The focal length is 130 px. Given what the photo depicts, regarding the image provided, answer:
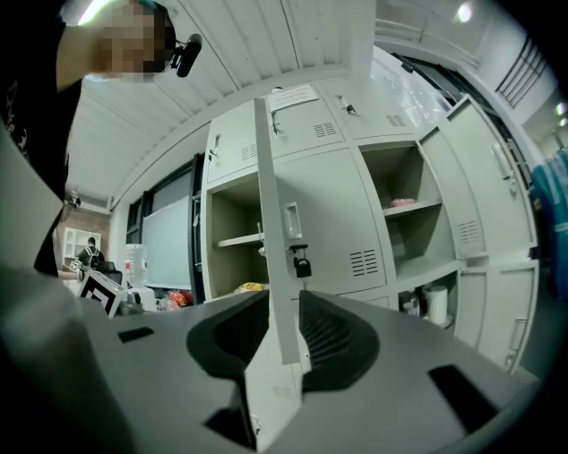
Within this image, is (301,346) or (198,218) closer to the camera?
(301,346)

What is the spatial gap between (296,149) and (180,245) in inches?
73.78

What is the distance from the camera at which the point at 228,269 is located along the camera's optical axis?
0.551m

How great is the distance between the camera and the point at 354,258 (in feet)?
1.068

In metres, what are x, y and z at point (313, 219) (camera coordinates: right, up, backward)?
(0.081, 0.020, -0.369)

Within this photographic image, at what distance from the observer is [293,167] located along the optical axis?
1.344 feet

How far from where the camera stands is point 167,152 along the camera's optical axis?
141.6cm

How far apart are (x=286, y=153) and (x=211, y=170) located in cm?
32.4

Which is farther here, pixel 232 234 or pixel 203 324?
pixel 232 234

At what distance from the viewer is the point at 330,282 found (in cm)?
33.1

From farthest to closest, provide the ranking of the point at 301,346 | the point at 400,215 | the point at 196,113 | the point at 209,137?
1. the point at 196,113
2. the point at 209,137
3. the point at 400,215
4. the point at 301,346

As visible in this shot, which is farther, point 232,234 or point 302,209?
point 232,234

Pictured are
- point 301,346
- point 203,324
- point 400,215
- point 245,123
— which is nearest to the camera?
point 203,324

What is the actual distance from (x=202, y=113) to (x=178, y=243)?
5.672 feet

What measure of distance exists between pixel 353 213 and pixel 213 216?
0.508m

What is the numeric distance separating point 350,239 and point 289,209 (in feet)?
0.621

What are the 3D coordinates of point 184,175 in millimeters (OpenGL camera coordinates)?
(-1597, 825, -1788)

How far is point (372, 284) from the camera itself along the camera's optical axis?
0.301 m

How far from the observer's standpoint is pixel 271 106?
48.4 centimetres

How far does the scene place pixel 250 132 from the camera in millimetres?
486

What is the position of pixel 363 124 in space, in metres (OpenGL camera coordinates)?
(0.283, 0.362, -0.370)

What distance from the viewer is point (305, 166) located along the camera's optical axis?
1.311 feet

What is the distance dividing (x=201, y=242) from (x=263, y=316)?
1.548ft
